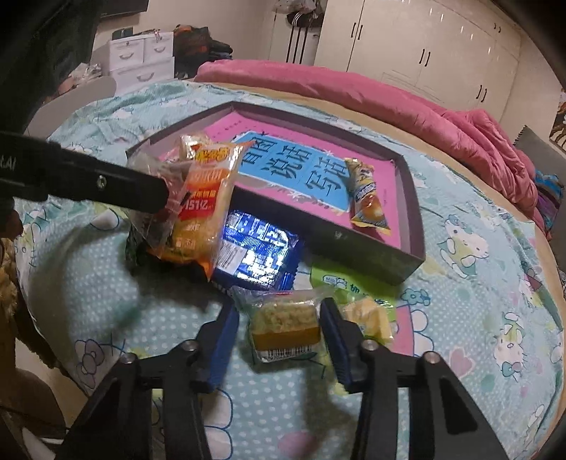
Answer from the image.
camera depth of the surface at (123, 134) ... 0.275 m
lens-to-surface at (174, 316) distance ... 0.124 m
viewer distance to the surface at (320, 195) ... 0.216 m
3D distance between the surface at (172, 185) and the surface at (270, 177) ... 0.128 m
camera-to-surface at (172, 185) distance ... 0.110 m
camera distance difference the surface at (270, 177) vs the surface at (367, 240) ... 0.074 m
